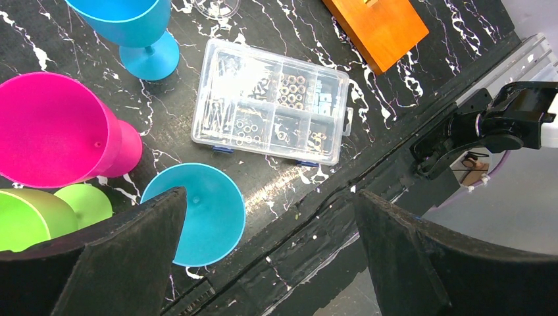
Should a stitched panorama frame go on the left or right edge to reveal more space on the side of the gripper opposite the blue cup at 216,213?

right

Going left to right through the image, is the blue cup at 216,213 the first of the pink cup at 68,144 and the blue cup at 216,213 you would count?

no

If the gripper's lateral error is its position minus the pink cup at 68,144's, with rightward positive in the camera view, is that error negative or positive?

positive

